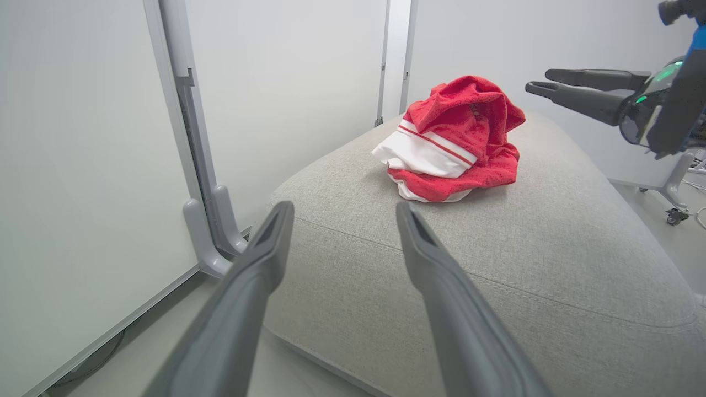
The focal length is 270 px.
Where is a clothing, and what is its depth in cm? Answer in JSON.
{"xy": [457, 137], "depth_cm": 32.1}
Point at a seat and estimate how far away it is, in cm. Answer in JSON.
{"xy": [524, 248], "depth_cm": 27.9}
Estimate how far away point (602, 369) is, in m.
0.221
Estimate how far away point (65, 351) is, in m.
0.405
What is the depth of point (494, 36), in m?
1.149
